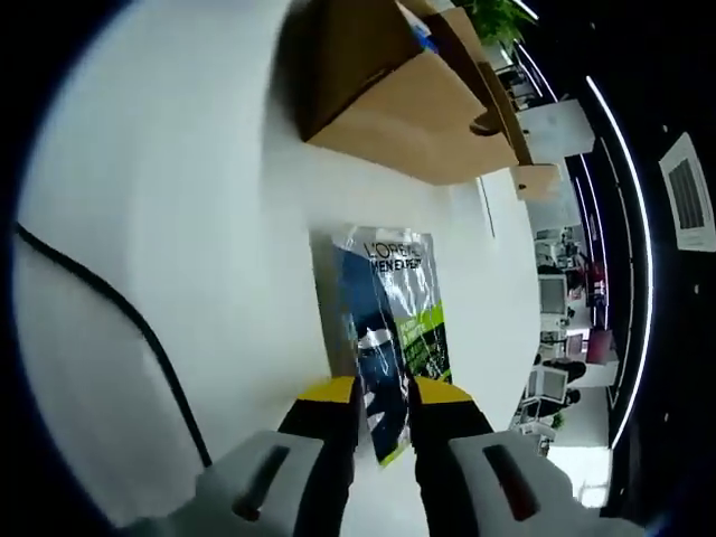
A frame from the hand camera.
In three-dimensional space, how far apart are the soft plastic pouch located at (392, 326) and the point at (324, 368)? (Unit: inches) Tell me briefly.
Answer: Estimated: 2.2 inches.
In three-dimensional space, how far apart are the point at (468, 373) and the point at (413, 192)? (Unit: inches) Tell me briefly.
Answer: Estimated: 8.4 inches.
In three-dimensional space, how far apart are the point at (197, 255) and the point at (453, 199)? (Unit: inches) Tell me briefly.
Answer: Estimated: 10.3 inches.
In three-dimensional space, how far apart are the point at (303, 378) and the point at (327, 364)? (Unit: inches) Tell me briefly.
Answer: Estimated: 0.7 inches.
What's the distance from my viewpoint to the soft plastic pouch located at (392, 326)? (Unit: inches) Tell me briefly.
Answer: About 6.1 inches from the camera.
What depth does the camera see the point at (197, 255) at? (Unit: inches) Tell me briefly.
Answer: The camera is 3.2 inches from the point at (197, 255).
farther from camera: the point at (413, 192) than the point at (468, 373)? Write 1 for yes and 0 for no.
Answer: 0
